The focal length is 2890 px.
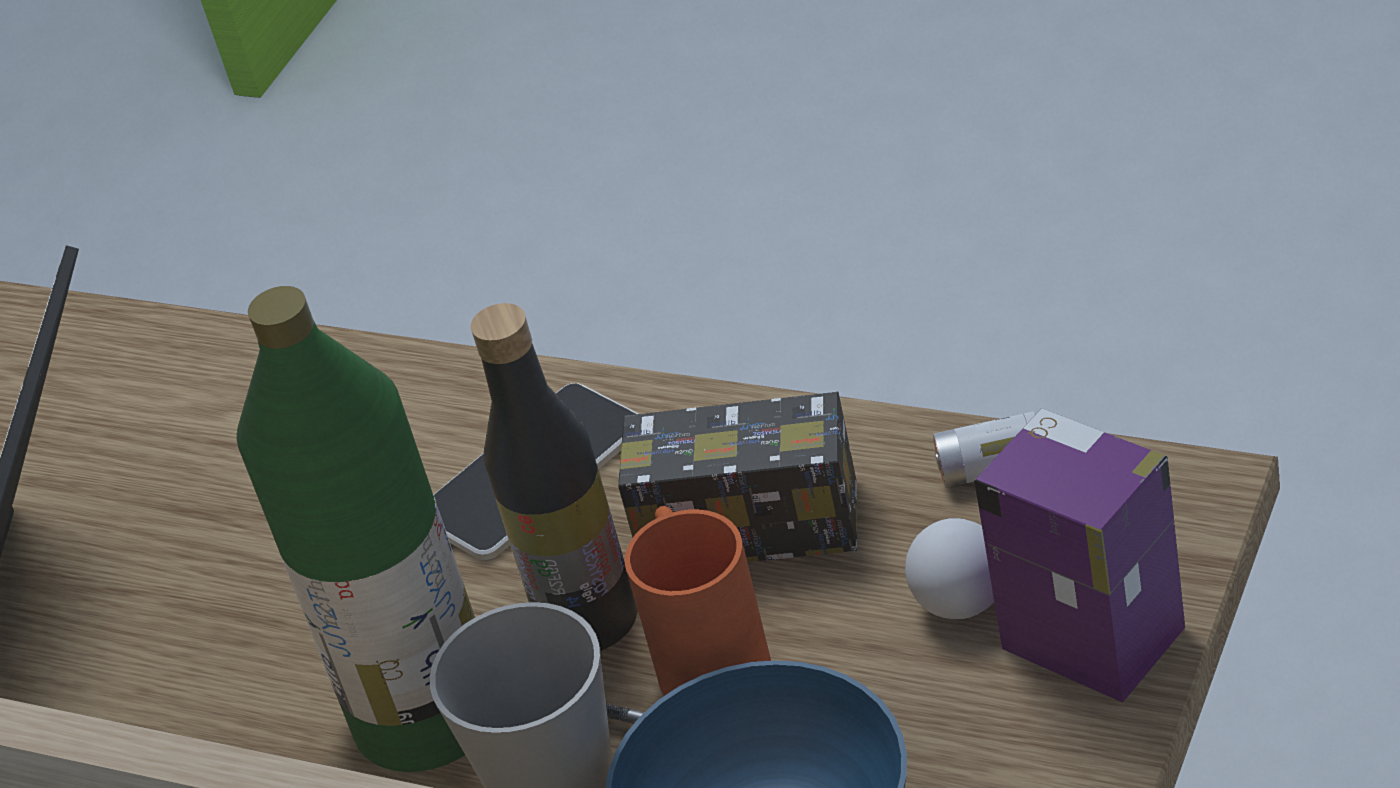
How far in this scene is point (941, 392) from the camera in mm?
2810

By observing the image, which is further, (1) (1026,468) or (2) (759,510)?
(2) (759,510)

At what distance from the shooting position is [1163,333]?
110.83 inches

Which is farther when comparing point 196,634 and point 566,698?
point 196,634

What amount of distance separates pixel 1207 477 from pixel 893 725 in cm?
28.9

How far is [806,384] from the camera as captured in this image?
2.855 meters

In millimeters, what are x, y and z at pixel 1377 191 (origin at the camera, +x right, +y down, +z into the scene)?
(684, -204, 2914)

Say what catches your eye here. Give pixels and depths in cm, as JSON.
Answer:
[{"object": "ball", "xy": [950, 569], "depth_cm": 160.0}, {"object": "bottle", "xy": [549, 484], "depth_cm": 158.2}]

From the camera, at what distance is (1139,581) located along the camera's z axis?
5.041 feet

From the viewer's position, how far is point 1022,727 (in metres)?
1.570

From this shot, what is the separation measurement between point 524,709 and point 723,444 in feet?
0.654

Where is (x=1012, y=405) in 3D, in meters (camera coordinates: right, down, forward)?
(0.301, 0.011, 2.778)

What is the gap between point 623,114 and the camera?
3.250 m

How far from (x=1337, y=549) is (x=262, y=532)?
3.724ft

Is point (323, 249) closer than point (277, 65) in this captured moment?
Yes

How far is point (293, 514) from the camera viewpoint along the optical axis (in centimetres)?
149.7

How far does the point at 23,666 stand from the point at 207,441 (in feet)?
0.671

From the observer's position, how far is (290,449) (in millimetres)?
1472
